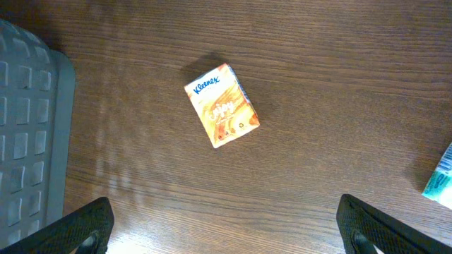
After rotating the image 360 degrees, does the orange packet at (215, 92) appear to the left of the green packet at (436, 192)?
yes
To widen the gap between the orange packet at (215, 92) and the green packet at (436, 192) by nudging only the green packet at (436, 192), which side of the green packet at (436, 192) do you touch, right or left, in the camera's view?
left
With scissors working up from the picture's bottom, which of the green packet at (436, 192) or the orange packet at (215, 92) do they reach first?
the green packet
